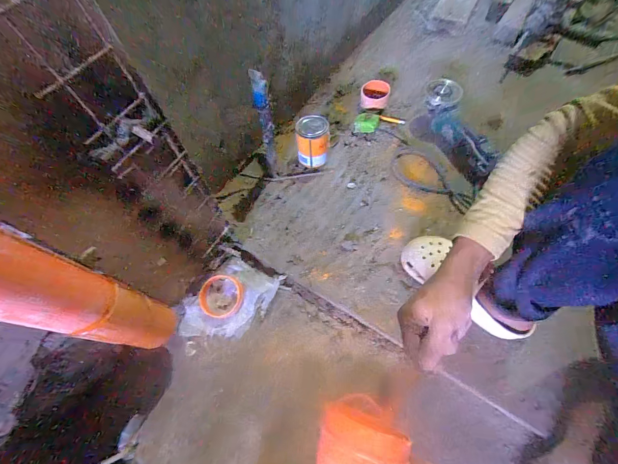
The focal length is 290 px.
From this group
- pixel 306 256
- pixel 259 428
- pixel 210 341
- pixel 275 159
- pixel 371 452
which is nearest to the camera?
pixel 371 452

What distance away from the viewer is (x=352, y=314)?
0.608 meters

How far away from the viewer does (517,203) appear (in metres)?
0.349

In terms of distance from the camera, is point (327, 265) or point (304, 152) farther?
point (304, 152)

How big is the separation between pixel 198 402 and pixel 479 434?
0.526 m

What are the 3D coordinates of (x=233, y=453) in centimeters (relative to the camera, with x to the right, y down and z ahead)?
(-13.8, 40.5, 52.1)

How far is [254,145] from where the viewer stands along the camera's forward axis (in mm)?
684

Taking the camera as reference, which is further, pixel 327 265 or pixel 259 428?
pixel 327 265

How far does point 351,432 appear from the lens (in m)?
0.255

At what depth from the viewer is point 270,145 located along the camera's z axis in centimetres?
70.8

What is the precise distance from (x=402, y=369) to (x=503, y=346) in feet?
0.631

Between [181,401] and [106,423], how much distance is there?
0.182 m

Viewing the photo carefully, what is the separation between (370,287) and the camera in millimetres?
622

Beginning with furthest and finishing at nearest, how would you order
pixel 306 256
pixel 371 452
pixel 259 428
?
pixel 306 256 → pixel 259 428 → pixel 371 452

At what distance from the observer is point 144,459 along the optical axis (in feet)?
1.771

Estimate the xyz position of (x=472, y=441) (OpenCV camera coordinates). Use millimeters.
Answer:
(288, 369, 504)

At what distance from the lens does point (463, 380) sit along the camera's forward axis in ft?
1.775

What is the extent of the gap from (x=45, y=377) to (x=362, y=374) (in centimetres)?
64.2

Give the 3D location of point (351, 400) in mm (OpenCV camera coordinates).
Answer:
(81, 323, 549)

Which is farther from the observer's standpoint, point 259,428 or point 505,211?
point 259,428

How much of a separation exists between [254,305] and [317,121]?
1.508ft

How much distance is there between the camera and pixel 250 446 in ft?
1.714

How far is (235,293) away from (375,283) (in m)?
0.307
